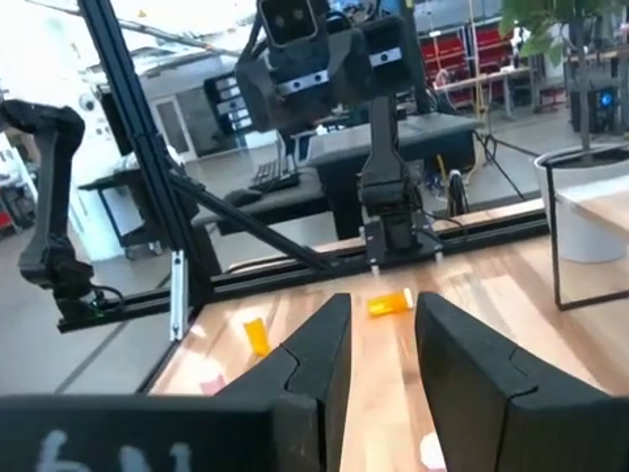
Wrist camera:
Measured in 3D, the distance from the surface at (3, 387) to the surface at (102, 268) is 1.67 m.
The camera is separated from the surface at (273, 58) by 0.37 m.
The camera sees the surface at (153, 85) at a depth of 4.73 m.
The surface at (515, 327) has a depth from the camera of 0.48 m.
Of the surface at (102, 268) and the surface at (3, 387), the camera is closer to the surface at (3, 387).
